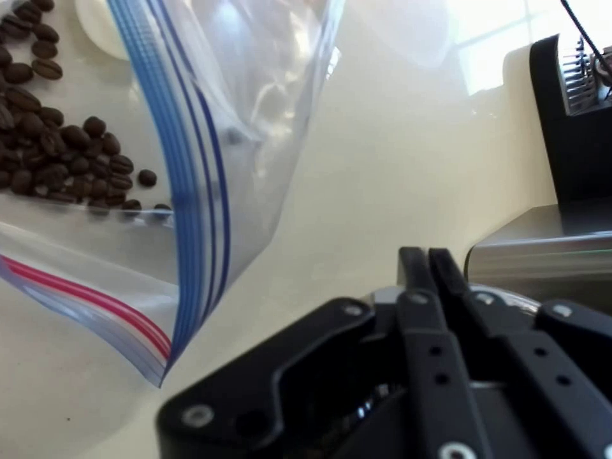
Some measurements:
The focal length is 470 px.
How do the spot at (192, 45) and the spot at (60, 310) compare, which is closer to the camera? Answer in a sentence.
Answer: The spot at (192, 45) is the nearer one.
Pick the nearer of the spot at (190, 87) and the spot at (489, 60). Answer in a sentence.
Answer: That would be the spot at (190, 87).
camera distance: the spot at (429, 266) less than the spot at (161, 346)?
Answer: Yes.
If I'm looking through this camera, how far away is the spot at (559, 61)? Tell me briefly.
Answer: 65.4 centimetres or so.
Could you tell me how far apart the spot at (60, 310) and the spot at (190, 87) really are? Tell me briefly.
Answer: Looks like 8.7 centimetres.
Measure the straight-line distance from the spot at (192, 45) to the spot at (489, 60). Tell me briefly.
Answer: Best guess: 52.0 centimetres.
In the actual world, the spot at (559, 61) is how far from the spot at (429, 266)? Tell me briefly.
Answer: 64.9 centimetres
